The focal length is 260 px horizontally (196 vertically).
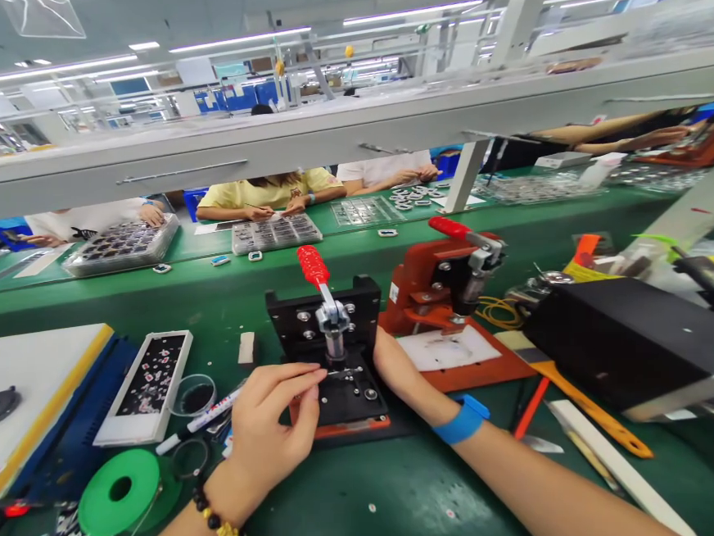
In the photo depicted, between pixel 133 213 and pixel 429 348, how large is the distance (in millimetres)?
1257

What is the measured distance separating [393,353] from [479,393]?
0.517 feet

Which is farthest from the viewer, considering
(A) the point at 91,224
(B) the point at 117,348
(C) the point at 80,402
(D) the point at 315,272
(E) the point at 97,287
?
(A) the point at 91,224

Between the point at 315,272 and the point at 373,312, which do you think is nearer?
the point at 315,272

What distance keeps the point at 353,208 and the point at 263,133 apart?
76.6cm

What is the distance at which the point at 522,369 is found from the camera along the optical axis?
1.407 feet

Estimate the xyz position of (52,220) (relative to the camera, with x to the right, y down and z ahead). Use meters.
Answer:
(-1.224, -0.257, 0.734)

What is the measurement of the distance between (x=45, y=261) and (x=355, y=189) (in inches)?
52.82

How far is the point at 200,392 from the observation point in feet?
1.12

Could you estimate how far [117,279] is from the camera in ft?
1.98

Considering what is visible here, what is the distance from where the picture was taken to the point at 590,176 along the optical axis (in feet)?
3.39

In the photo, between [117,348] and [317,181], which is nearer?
[117,348]

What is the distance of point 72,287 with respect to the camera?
557 mm

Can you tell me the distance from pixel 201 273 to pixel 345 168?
3.070 ft

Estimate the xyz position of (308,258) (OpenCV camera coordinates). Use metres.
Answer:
(-0.045, -0.011, 0.231)

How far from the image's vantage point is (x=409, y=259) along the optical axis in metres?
0.34

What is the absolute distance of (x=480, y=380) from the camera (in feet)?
1.34

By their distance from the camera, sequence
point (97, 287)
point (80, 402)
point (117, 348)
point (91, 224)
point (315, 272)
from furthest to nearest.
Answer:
point (91, 224), point (97, 287), point (117, 348), point (80, 402), point (315, 272)

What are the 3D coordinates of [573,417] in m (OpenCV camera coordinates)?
(0.241, 0.232, 0.397)

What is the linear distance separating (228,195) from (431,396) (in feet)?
3.38

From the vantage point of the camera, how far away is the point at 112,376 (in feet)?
1.00

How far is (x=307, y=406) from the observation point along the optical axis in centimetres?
25.2

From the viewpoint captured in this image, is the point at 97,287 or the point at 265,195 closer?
the point at 97,287
